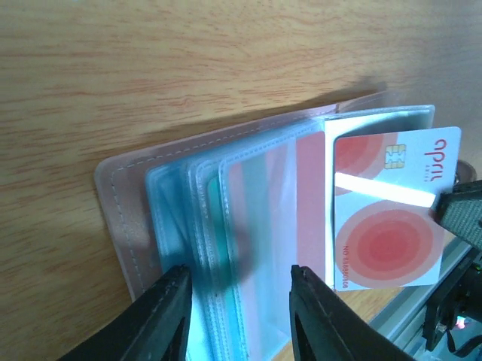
> Does the right half of the photo contain more or less of the card located at (388, 225) than the left half?
A. more
B. less
A
> Which side of centre would the card located at (388, 225) appear on in a copy of this photo wrongly mirrored left-to-right once, right or left?
A. right
B. left
B
